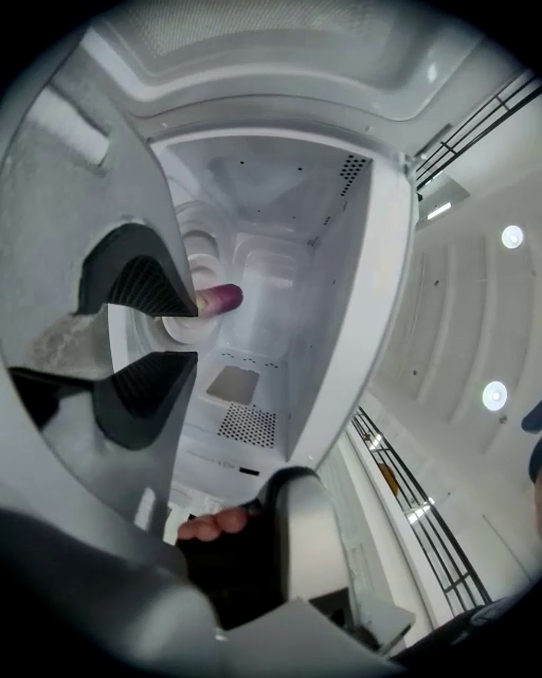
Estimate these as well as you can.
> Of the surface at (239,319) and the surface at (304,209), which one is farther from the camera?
surface at (239,319)
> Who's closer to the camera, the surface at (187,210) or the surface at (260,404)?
surface at (187,210)
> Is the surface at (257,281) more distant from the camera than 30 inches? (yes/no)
no
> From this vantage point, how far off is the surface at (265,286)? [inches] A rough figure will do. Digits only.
14
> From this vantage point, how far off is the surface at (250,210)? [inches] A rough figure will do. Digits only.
9
